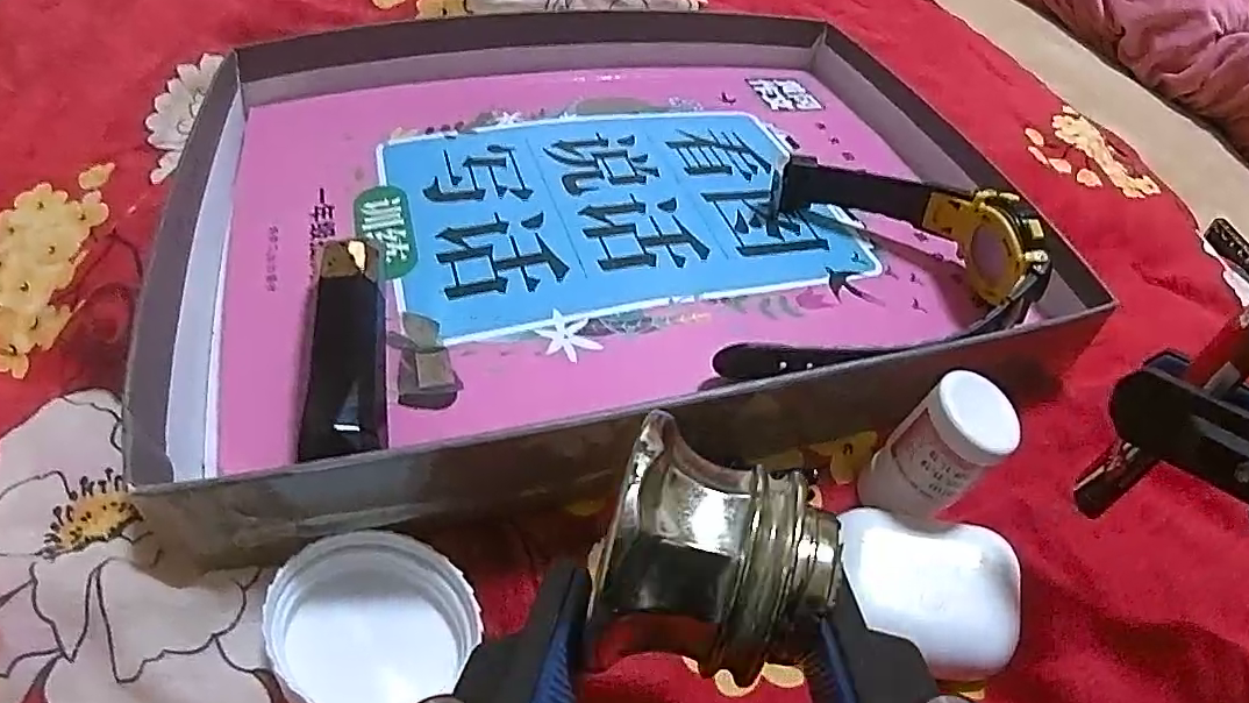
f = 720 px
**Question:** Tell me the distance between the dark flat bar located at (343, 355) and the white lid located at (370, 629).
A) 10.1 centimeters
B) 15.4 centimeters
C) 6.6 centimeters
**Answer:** C

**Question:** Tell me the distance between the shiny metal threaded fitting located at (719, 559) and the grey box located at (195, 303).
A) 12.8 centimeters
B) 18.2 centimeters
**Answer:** B

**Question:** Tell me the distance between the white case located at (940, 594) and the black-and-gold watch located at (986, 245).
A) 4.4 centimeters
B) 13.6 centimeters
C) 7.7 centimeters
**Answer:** B

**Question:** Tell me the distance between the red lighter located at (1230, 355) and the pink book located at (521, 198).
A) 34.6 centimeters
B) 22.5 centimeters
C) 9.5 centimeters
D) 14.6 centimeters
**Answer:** B

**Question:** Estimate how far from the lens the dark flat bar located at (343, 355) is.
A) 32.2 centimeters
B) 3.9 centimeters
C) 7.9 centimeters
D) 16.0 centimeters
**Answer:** D

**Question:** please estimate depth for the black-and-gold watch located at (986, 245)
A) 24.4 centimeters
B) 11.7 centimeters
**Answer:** A

